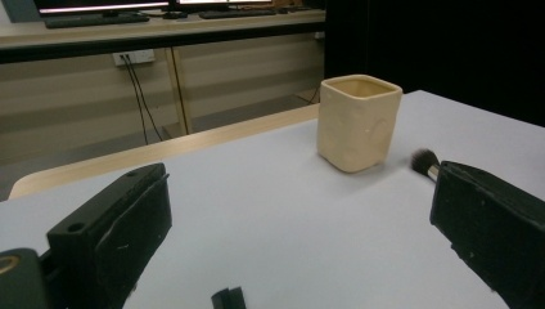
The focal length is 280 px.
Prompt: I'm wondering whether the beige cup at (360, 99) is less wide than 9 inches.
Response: yes

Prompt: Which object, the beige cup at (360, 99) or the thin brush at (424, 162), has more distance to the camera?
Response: Ranking the beige cup at (360, 99) and the thin brush at (424, 162) by depth, the farther comes out as the thin brush.

